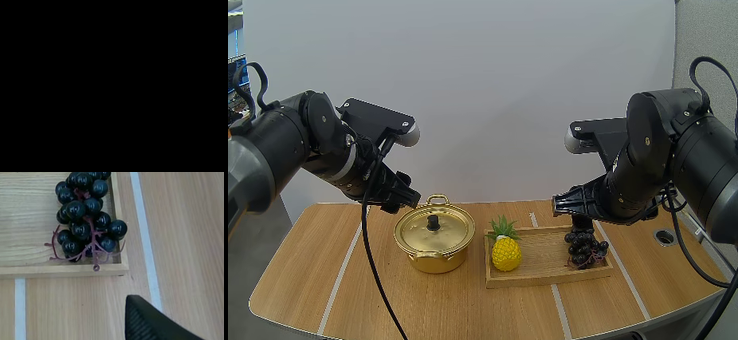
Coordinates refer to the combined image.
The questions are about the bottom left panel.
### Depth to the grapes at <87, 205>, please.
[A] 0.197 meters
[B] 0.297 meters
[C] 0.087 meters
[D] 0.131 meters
[B]

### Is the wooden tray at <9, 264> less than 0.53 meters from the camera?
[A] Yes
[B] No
[A]

